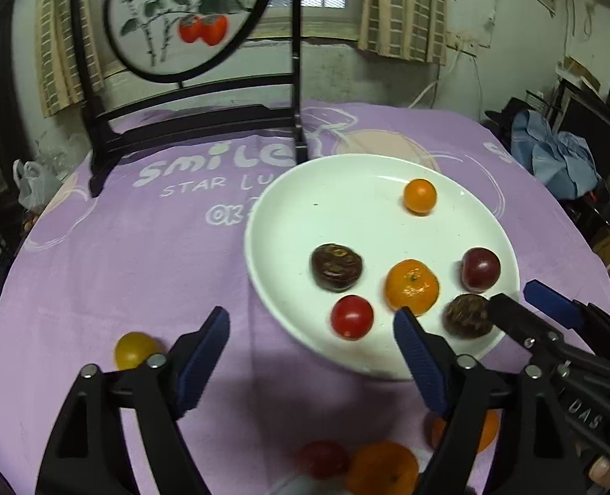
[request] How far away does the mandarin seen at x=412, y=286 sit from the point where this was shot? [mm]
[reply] It's about 169 mm away.
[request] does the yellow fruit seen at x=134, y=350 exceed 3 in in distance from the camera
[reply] yep
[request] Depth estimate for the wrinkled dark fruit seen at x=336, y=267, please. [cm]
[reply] I'd estimate 18.9 cm.
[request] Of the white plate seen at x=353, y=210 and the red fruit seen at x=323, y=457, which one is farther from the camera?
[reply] Looks like the white plate.
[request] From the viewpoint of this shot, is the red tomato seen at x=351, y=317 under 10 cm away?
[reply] nope
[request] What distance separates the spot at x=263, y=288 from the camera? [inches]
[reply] About 6.8 in from the camera.
